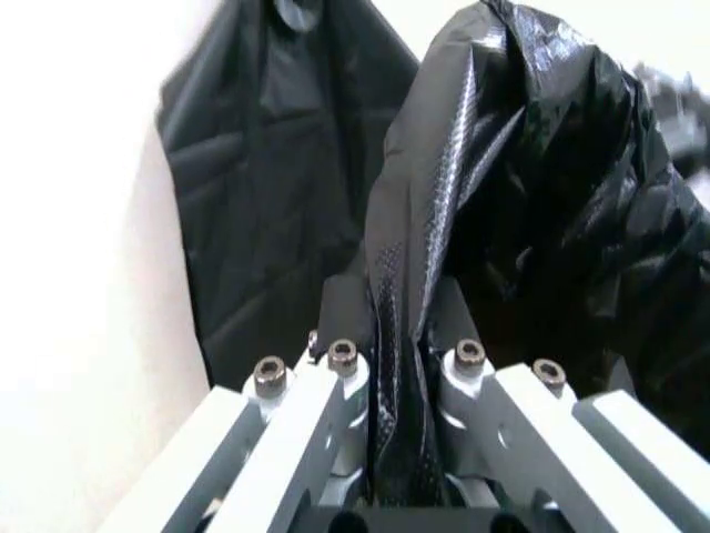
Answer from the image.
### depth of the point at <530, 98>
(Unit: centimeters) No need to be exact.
The depth is 14 centimeters.

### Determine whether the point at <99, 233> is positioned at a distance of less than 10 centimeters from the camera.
No.

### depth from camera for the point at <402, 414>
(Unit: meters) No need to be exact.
Roughly 0.10 meters.

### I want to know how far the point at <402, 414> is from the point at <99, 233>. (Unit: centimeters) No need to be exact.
Just about 32 centimeters.

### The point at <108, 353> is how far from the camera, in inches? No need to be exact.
13 inches, roughly.

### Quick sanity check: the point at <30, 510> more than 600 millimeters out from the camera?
No.

